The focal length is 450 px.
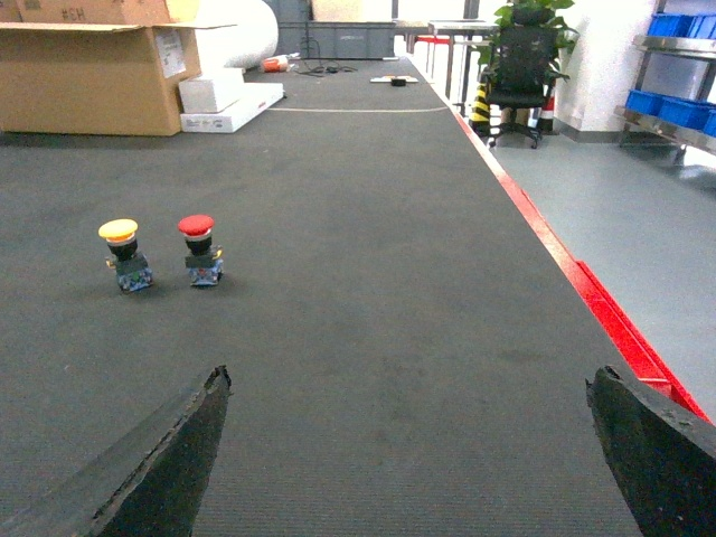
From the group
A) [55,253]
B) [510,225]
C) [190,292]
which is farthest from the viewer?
[510,225]

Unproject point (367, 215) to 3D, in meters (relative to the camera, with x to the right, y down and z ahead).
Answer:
(0.002, -0.100, 0.730)

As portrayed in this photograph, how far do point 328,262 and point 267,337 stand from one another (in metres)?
0.167

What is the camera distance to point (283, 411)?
1.222 feet

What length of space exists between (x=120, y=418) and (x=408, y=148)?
2.865ft

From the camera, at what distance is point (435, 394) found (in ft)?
1.280

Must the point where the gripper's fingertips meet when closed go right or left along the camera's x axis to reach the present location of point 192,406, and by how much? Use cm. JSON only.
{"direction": "left", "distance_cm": 4.1}

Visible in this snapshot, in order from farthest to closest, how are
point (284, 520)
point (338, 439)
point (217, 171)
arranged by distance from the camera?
point (217, 171)
point (338, 439)
point (284, 520)

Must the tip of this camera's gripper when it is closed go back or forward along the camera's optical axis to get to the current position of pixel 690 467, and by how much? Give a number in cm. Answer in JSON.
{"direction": "back", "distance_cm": 2.7}

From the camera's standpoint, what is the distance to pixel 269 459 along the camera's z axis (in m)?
0.334

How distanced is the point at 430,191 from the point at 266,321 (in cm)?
46.0

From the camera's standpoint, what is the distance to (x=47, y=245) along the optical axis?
2.055 feet

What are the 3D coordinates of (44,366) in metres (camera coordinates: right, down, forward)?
(-0.300, 0.083, 0.416)

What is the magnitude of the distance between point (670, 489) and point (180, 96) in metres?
1.303

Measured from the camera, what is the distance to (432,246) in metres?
0.639

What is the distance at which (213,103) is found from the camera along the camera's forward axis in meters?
1.145

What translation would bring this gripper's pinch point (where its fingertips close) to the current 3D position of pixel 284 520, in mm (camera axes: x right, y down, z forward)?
(-63, 139, 196)

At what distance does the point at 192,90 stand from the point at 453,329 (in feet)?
3.272

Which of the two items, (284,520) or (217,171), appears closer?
(284,520)

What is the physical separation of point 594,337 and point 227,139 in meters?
0.973

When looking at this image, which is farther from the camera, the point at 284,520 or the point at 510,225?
the point at 510,225

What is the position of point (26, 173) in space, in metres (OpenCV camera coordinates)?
(-0.678, -0.206, 0.890)

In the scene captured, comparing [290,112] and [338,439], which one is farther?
[290,112]

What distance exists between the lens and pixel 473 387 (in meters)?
0.398

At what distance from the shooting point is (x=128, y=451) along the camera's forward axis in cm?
7.1

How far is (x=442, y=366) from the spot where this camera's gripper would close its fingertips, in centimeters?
33.2

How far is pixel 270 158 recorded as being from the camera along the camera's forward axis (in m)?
0.991
